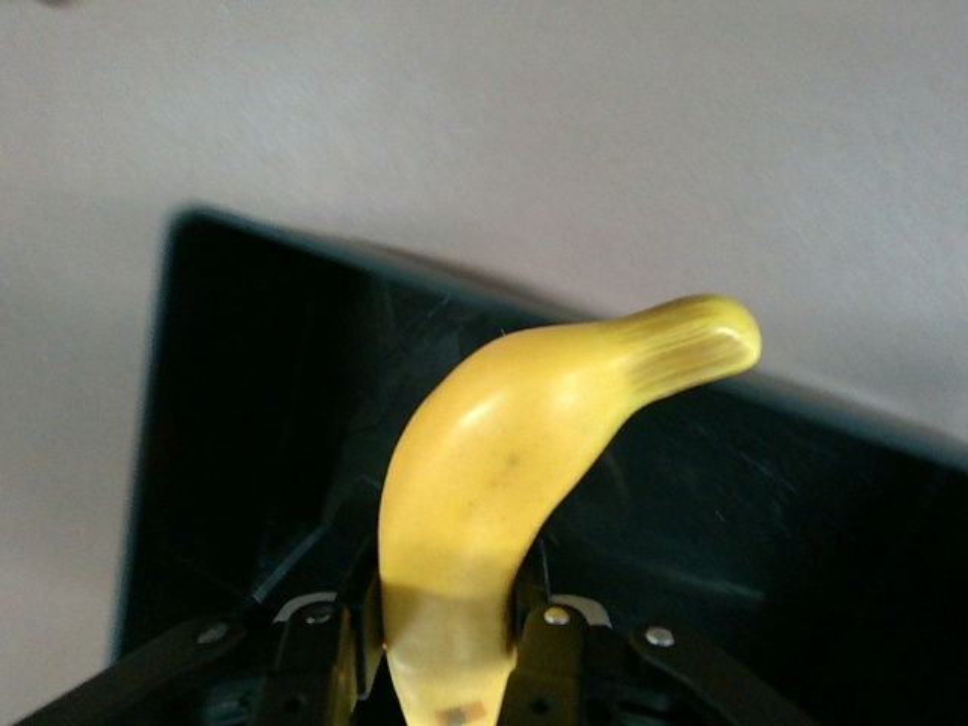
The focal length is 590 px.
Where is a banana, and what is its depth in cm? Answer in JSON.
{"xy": [495, 446], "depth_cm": 12.0}
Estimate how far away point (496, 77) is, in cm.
25.6
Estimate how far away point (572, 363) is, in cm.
11.9
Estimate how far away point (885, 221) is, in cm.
23.9
